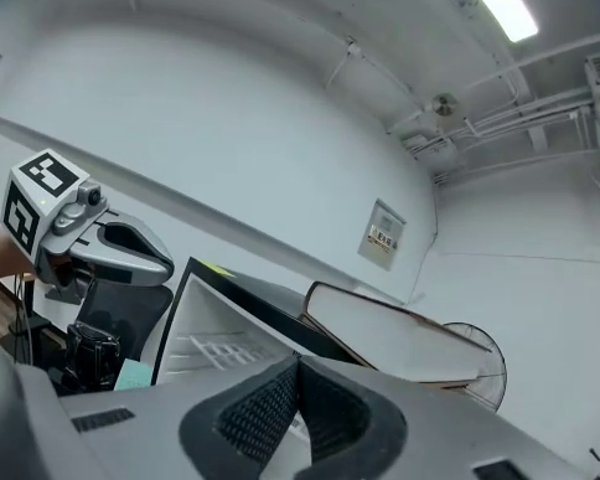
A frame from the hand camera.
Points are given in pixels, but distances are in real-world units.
**How far are the spot at column 158, row 205 and the spot at column 311, row 370 from each other? Reply in plain English.**
The distance from the spot at column 158, row 205 to the spot at column 311, row 370 is 1.479 m.

**Along the viewing direction, how far away is the spot at column 158, row 205? Reply in plain English.**
The spot at column 158, row 205 appears at a camera distance of 1.132 m.

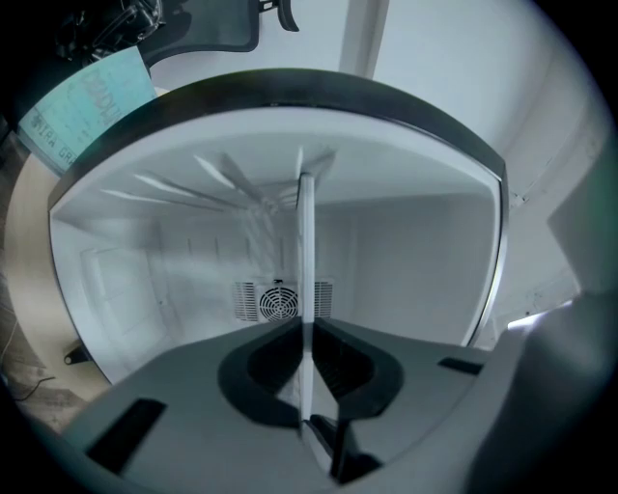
**How far are the spot at column 345, row 278 and the spot at column 298, row 177 from each other? Reply in plain English.**
The distance from the spot at column 345, row 278 to the spot at column 298, row 177 is 0.215 m.

**Along the viewing direction, how far away is the spot at column 275, row 325? Reply in plain English.**
The spot at column 275, row 325 appears at a camera distance of 0.090 m.

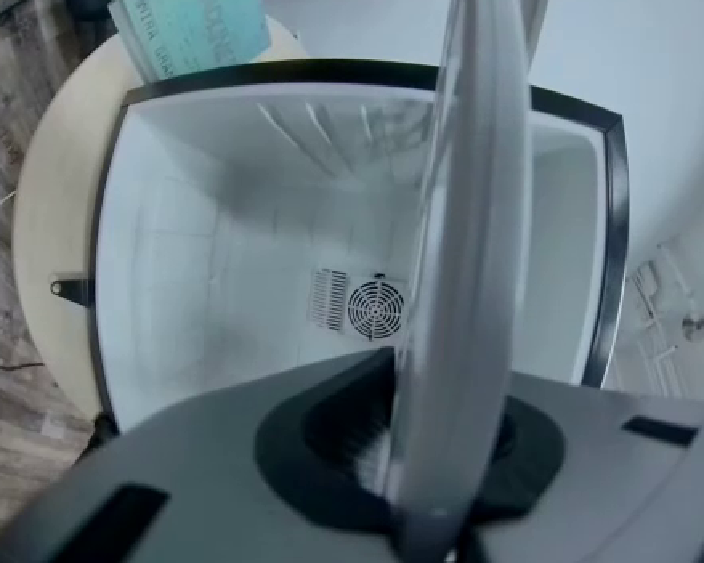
**How far are the spot at column 377, row 156 and the spot at column 368, row 48 from each other? Reply in plain English.**
The distance from the spot at column 377, row 156 to the spot at column 368, row 48 is 1.048 m.

**Along the viewing direction, how far away is the spot at column 368, row 48? Reply in plain English.**
The spot at column 368, row 48 appears at a camera distance of 0.765 m.

